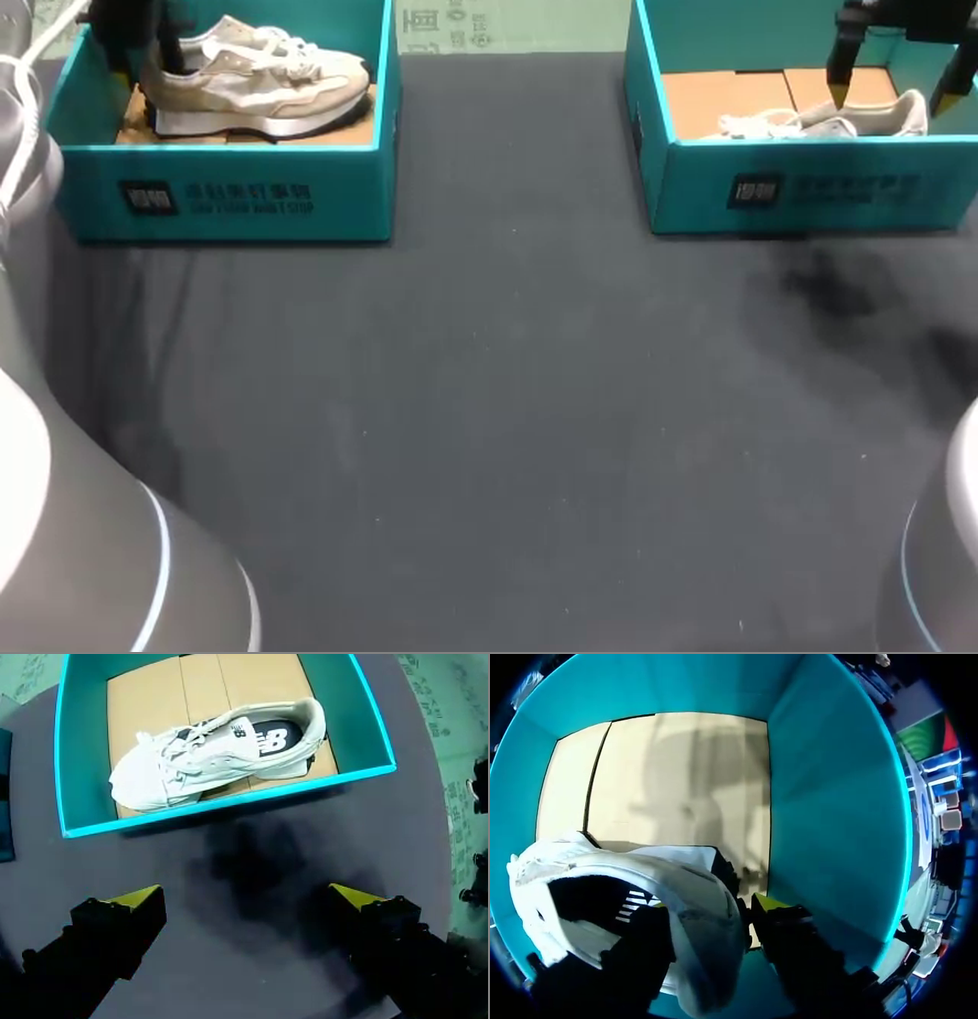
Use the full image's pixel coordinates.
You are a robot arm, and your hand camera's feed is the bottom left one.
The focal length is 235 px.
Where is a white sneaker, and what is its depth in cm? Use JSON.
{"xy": [218, 756], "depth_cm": 23.0}
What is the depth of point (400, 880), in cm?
34.4
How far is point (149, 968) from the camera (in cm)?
31.6
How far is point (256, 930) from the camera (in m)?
0.330
